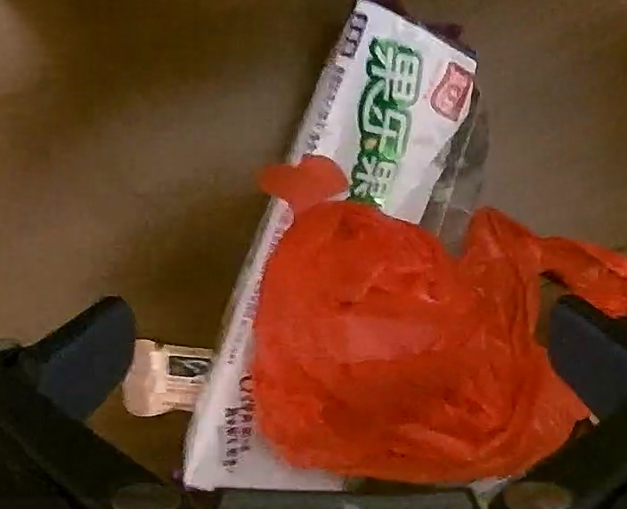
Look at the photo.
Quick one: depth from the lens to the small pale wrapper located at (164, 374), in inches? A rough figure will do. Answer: 11 inches from the camera.
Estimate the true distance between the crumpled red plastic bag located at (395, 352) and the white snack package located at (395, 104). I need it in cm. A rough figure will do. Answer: I get 9 centimetres.
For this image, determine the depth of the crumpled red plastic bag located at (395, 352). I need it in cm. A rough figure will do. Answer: Depth: 19 centimetres.
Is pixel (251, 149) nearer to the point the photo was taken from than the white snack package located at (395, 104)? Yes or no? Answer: no
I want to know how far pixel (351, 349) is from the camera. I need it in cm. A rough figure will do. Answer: Pixel (351, 349) sits about 19 centimetres away.
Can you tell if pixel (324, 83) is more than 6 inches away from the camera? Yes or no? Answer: yes
